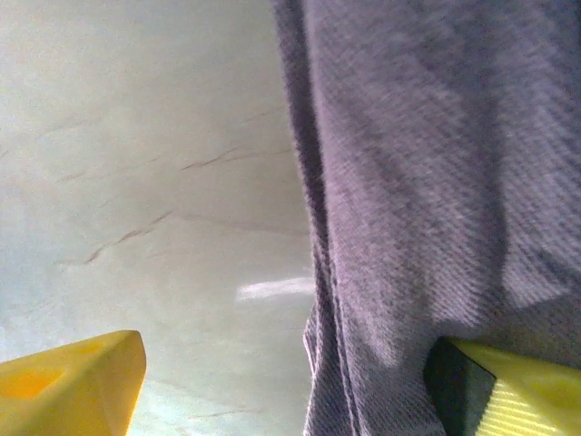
Query: Could you tell me how far to the left or right the purple cloth located at <436, 163> is from the fingers in centimeters?
Result: 3.0cm to the right
Query: in gripper-cam coordinates, is the purple cloth located at <436, 163> an up move or a down move?
Result: up
